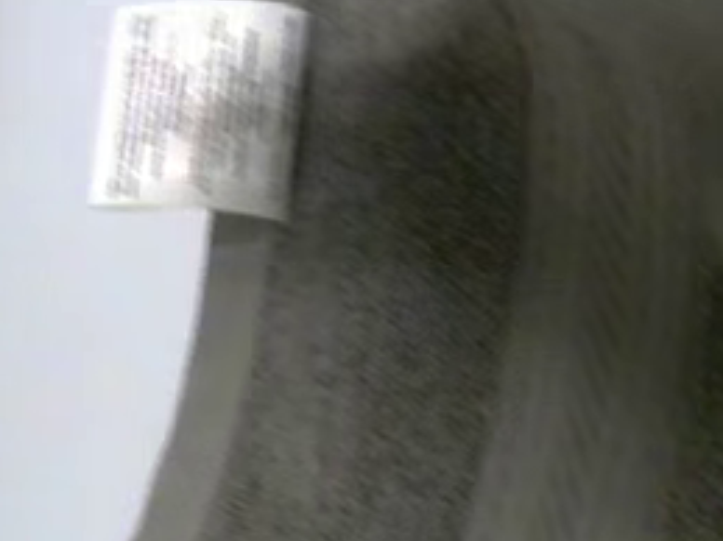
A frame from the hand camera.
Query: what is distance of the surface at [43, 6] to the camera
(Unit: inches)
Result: 21.2 inches
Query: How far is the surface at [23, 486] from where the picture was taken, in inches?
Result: 16.4 inches
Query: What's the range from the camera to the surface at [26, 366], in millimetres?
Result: 442 millimetres
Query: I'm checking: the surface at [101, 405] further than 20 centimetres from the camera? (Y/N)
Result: Y
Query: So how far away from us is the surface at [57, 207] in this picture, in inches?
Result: 18.1 inches
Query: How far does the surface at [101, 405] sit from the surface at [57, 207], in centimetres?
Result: 11.1 centimetres
